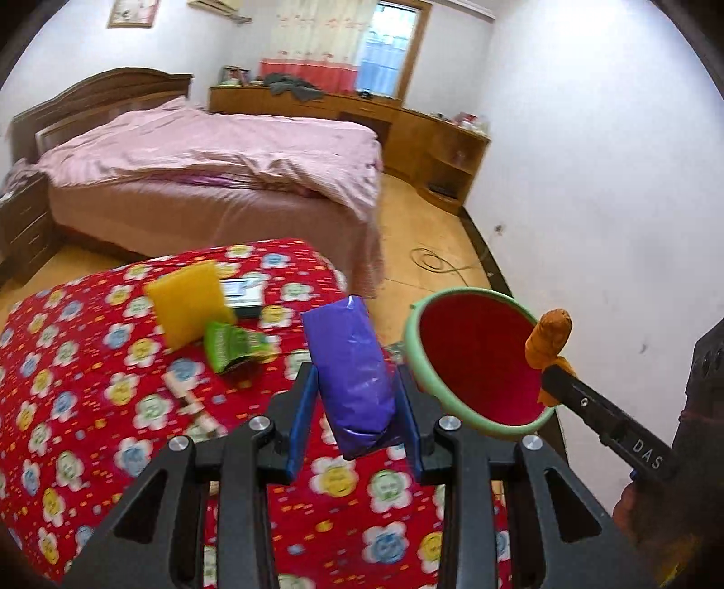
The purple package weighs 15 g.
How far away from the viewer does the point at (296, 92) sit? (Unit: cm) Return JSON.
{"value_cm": 239.7}

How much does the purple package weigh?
15 g

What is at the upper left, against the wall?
a bed

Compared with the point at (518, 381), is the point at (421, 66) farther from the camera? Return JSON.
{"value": true}

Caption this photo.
Gripper holding a purple package in a bedroom

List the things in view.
gripper, purple package, yellow package, green package, small box, floral tablecloth, basin, bed, desk, curtain, window

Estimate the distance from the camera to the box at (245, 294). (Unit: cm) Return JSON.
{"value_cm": 30.0}

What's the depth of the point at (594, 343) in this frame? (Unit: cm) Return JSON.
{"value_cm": 74.1}

